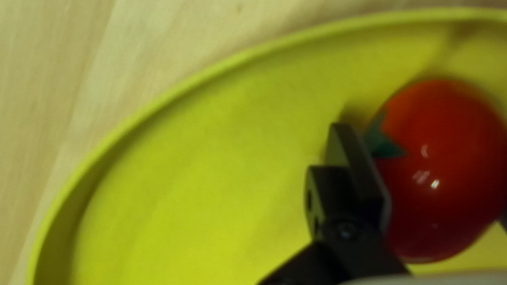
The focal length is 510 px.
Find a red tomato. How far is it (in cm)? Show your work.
Location: (443, 190)
Edge pixels: (427, 79), (463, 250)
Apparent size = sqrt((463 - 427)^2 + (250 - 79)^2) = 175 px
Physical size: about 5.1 cm
Distance = focal length * physical size / apparent size = 510 * 5.1 / 175 = 14.9 cm
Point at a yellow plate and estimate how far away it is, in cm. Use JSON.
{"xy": [182, 233], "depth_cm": 18.8}
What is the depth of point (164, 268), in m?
0.198
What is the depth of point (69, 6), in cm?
14.5
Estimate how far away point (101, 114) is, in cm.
16.4
